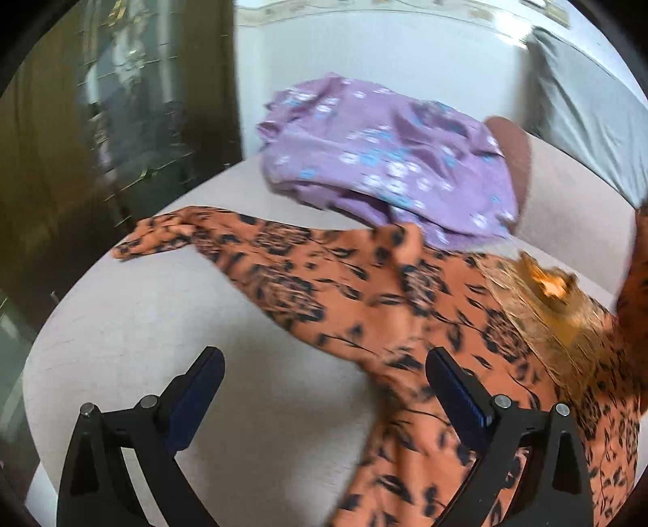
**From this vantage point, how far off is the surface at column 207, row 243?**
Close to 28.1 cm.

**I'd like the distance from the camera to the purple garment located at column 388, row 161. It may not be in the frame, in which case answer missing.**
It's roughly 31.4 cm from the lens.

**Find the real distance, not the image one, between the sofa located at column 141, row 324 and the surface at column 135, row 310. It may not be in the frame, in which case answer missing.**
Estimated: 2.7 cm.

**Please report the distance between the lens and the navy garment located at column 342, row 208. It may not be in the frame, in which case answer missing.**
missing

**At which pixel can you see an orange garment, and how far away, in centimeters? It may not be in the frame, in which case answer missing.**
column 425, row 307, 21.4 cm

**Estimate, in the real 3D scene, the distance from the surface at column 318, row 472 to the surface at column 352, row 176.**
~32.9 cm

